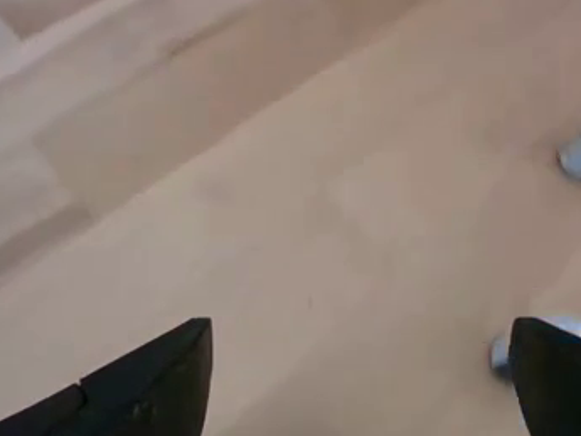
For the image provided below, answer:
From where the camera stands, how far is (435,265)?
234 millimetres

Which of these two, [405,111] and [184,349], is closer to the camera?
[184,349]

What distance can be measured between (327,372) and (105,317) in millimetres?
87

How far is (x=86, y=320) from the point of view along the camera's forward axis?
0.203m

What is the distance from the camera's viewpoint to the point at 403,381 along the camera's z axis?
0.211 meters

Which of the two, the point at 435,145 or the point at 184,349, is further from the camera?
the point at 435,145

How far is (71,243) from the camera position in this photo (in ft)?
0.703

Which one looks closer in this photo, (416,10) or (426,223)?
(426,223)

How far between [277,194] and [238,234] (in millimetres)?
26

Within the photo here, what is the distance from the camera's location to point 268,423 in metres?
0.197

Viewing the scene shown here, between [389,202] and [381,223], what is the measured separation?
1.1 centimetres

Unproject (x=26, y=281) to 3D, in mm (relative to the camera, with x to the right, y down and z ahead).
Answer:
(-100, 24, 205)

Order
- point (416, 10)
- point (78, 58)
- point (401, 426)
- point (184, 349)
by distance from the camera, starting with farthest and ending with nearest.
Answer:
1. point (416, 10)
2. point (78, 58)
3. point (401, 426)
4. point (184, 349)

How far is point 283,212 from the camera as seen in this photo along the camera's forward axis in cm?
23.4

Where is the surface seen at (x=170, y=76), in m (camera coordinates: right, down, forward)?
(-0.055, -0.065, 0.254)

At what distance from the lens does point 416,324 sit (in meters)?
0.222

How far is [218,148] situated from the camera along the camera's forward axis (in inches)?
9.53

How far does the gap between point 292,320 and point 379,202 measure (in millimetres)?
68

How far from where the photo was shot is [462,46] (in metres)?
0.290

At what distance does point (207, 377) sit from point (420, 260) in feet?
0.497

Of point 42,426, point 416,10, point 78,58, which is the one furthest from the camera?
point 416,10

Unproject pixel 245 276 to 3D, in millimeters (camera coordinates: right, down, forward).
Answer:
(-18, 24, 219)

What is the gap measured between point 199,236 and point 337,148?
0.076 m
